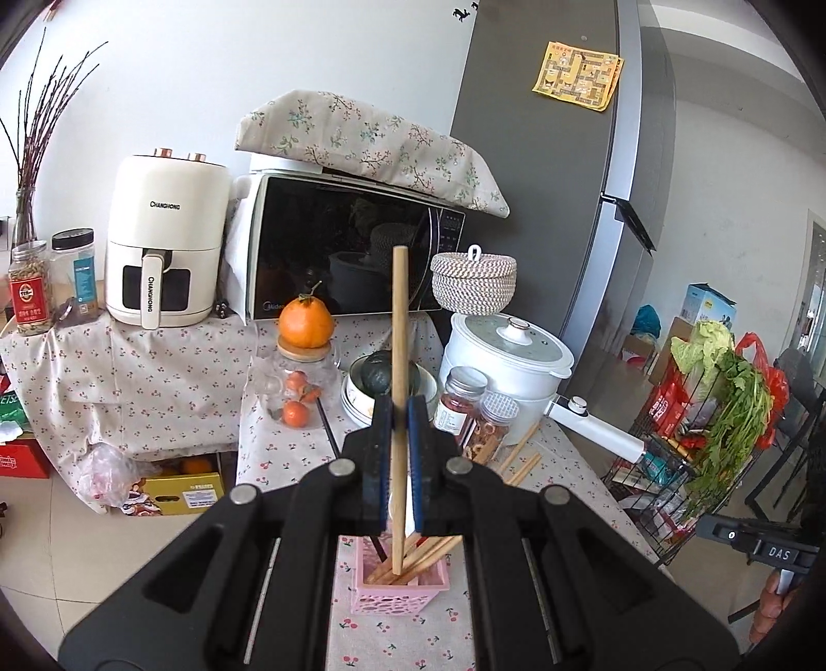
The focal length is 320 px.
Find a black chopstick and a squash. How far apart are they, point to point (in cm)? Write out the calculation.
Black chopstick: pixel (377, 543), depth ≈ 23.8 cm
Squash: pixel (305, 322), depth ≈ 42.1 cm
Offset in the image plane ≈ 22.8 cm
Depth offset = 42.1 − 23.8 = 18.3 cm
Total distance = √(offset in the image plane² + depth offset²) = √(22.8² + 18.3²) = 29.2 cm
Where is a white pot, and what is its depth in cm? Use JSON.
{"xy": [523, 362], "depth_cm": 44.2}
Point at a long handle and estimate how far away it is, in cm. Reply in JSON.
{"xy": [153, 259], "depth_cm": 35.1}
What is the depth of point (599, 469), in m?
0.676
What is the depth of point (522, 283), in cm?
77.6
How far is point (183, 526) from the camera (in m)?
0.457
